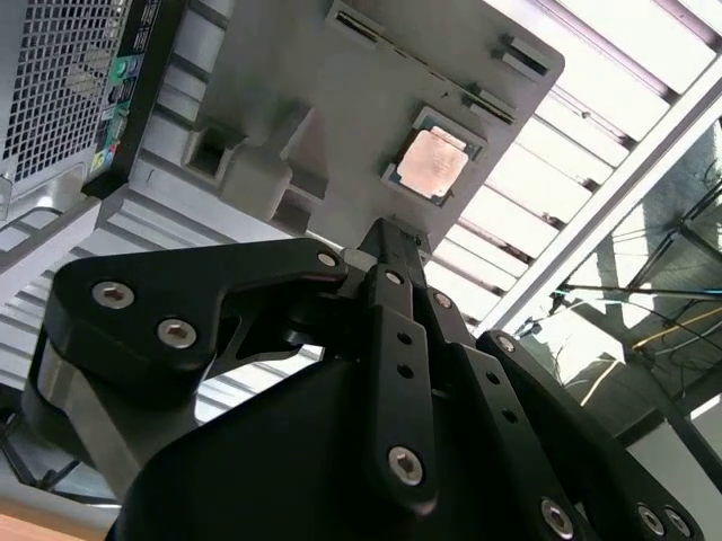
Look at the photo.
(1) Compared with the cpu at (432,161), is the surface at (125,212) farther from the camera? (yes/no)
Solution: Yes.
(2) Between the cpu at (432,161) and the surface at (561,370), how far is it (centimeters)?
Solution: Around 140.0 cm.
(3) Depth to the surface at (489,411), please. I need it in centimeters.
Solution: Around 8.4 cm.
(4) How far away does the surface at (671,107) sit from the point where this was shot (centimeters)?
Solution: Around 32.7 cm.
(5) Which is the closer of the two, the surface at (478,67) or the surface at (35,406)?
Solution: The surface at (35,406).
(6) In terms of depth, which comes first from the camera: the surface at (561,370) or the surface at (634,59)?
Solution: The surface at (634,59).
